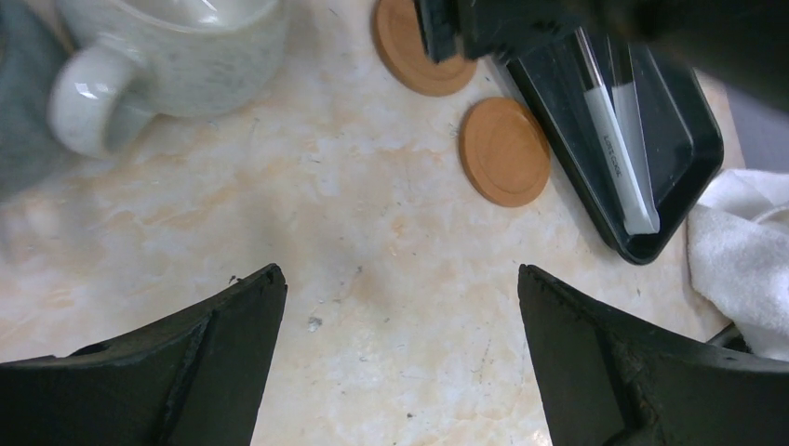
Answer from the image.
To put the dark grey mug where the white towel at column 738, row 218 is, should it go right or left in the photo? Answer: right
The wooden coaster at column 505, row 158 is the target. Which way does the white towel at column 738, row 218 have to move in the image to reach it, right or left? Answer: left
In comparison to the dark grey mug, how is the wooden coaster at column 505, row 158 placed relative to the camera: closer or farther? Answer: farther
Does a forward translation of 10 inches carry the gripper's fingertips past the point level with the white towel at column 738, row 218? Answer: yes
